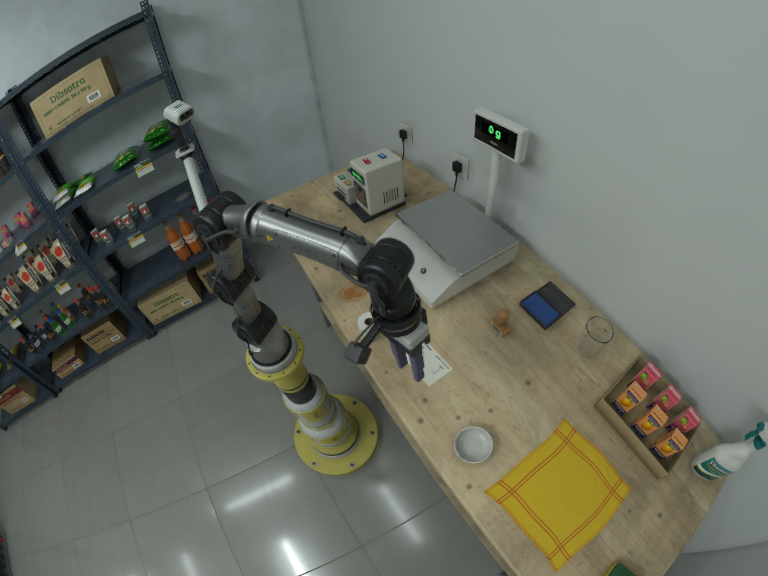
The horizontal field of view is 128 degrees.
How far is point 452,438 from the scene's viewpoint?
71.1cm

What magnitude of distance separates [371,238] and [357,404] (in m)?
0.906

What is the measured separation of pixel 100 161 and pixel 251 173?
1040mm

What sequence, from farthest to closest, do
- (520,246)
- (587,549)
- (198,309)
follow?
1. (198,309)
2. (520,246)
3. (587,549)

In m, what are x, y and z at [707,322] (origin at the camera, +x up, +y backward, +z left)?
(-0.081, -0.552, -0.758)

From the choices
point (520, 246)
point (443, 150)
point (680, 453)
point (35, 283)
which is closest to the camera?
point (680, 453)

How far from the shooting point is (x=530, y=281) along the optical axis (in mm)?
974

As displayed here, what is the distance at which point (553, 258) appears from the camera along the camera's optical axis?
3.223 ft

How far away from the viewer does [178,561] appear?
1139mm

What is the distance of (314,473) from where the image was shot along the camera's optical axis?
58.09 inches

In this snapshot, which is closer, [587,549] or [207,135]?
[587,549]

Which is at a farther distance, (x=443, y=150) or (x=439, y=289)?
(x=443, y=150)

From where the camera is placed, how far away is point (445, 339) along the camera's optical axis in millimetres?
878

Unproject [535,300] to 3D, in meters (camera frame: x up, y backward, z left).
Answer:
(-0.035, -0.911, -0.429)

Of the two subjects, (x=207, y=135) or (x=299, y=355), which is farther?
(x=207, y=135)

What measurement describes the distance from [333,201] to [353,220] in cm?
15.7

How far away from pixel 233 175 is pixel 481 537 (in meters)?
2.428

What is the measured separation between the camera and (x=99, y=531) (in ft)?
3.841

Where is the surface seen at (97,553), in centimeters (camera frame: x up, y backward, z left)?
(-156.3, -107.4, 168.6)

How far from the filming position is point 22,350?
1558mm

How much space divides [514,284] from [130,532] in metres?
2.284

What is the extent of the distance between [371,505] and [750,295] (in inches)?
62.44

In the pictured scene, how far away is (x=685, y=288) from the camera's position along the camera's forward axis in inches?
23.15
